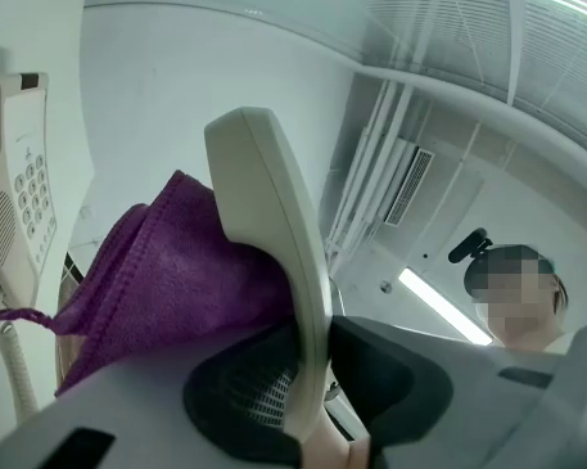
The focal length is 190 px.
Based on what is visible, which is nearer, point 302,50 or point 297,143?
point 302,50

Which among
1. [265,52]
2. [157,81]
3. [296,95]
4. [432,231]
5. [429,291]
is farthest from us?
[432,231]

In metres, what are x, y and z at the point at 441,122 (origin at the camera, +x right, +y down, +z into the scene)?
(1.569, -1.199, 1.543)

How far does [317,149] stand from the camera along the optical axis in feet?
6.141

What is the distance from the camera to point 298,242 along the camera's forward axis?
0.086m

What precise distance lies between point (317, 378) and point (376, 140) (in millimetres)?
2110

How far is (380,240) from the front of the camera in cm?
263.2

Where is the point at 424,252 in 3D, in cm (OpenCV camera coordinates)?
(166.3, 25.2, 215.8)

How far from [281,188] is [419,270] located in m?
2.810

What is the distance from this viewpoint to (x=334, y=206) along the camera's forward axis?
272.4 centimetres

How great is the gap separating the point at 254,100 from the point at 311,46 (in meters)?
0.589

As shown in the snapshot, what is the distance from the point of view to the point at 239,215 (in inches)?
3.50

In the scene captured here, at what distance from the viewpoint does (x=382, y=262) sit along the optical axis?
2616mm

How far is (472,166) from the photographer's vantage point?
145.1 cm

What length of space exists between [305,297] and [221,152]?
79 millimetres

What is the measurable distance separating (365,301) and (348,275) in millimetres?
531

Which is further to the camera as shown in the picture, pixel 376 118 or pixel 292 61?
pixel 376 118

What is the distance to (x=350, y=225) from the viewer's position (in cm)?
248.5

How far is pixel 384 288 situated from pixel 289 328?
103.33 inches

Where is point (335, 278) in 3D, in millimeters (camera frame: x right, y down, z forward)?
(684, 722, 3095)

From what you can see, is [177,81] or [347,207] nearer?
[177,81]

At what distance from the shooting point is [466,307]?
1.790 m

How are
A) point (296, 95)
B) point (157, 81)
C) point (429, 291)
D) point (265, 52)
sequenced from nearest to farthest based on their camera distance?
point (157, 81) < point (265, 52) < point (296, 95) < point (429, 291)
